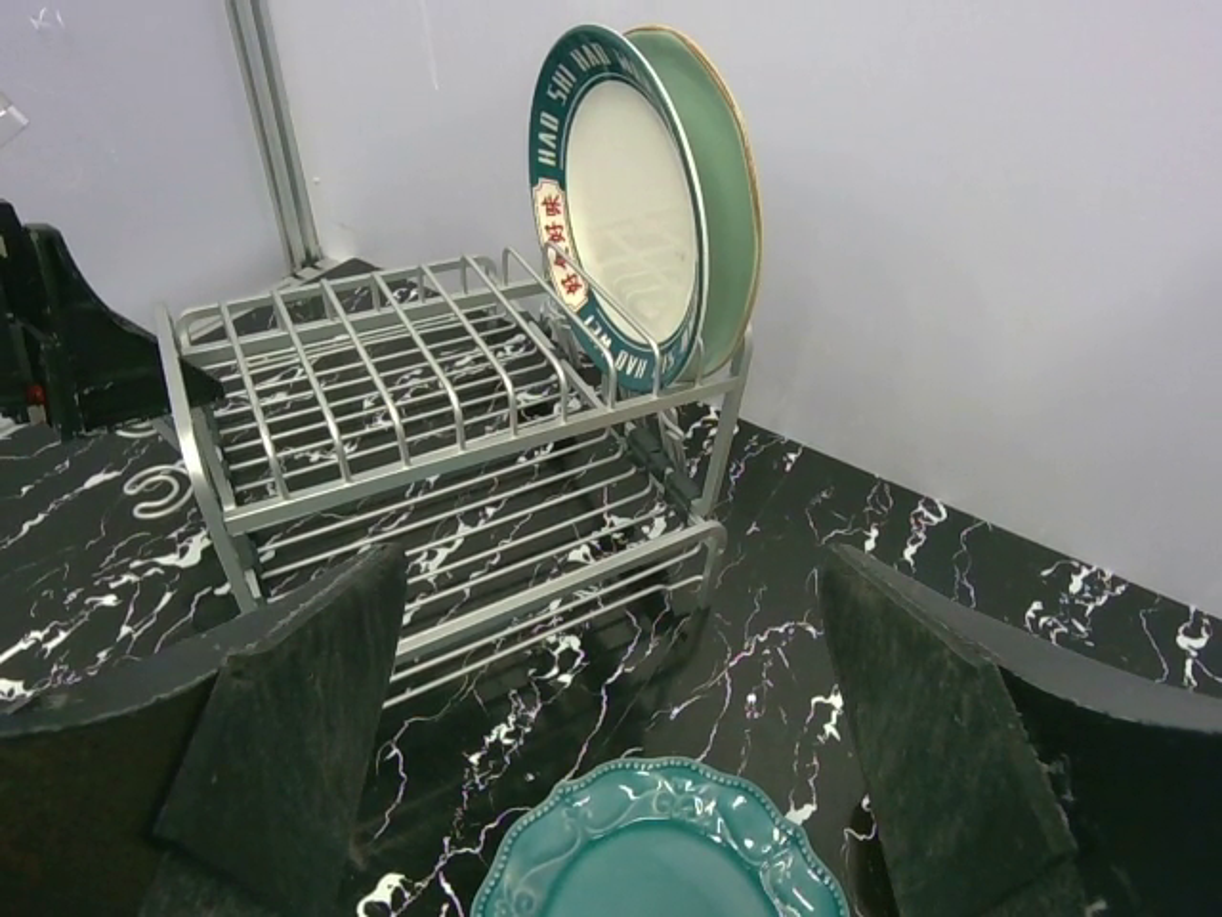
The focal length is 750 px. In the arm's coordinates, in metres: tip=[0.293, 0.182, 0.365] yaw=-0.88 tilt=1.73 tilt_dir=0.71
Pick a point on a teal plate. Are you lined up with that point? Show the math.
Teal plate: at (659, 853)
Spot straight below the gripper: below the picture
Gap right in the picture ≈ 0.049 m
Gap up in the picture ≈ 0.083 m
Picture right, in the arm's axes = (cos(yaw), sin(yaw)) = (cos(-0.88), sin(-0.88)) = (0.637, -0.771)
Picture up, in the arm's axes = (-sin(yaw), cos(yaw)) = (0.771, 0.637)
Move = gap right · picture right + gap up · picture up = 0.049 · (0.637, -0.771) + 0.083 · (0.771, 0.637) = (0.095, 0.015) m
Goal = tip + move = (0.293, 0.182) + (0.095, 0.015) = (0.388, 0.197) m
Length of the move = √(0.095² + 0.015²) = 0.096 m
Lined up (within 0.02 m)? 0.096 ≥ 0.02, so no
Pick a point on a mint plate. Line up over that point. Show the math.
Mint plate: at (715, 172)
Spot straight below the gripper: below the picture
Gap right in the picture ≈ 0.048 m
Gap up in the picture ≈ 0.259 m
Picture right, in the arm's axes = (cos(yaw), sin(yaw)) = (cos(-0.88), sin(-0.88)) = (0.637, -0.771)
Picture up, in the arm's axes = (-sin(yaw), cos(yaw)) = (0.771, 0.637)
Move = gap right · picture right + gap up · picture up = 0.048 · (0.637, -0.771) + 0.259 · (0.771, 0.637) = (0.230, 0.128) m
Goal = tip + move = (0.293, 0.182) + (0.230, 0.128) = (0.523, 0.310) m
Length of the move = √(0.230² + 0.128²) = 0.263 m
Lined up to begin with (within 0.02 m)? 0.263 ≥ 0.02, so no
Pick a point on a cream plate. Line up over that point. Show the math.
Cream plate: at (621, 191)
Spot straight below the gripper: below the picture
Gap right in the picture ≈ 0.007 m
Gap up in the picture ≈ 0.324 m
Picture right, in the arm's axes = (cos(yaw), sin(yaw)) = (cos(-0.88), sin(-0.88)) = (0.637, -0.771)
Picture up, in the arm's axes = (-sin(yaw), cos(yaw)) = (0.771, 0.637)
Move = gap right · picture right + gap up · picture up = 0.007 · (0.637, -0.771) + 0.324 · (0.771, 0.637) = (0.254, 0.201) m
Goal = tip + move = (0.293, 0.182) + (0.254, 0.201) = (0.547, 0.383) m
Length of the move = √(0.254² + 0.201²) = 0.324 m
Lined up to begin with (within 0.02 m)? 0.324 ≥ 0.02, so no
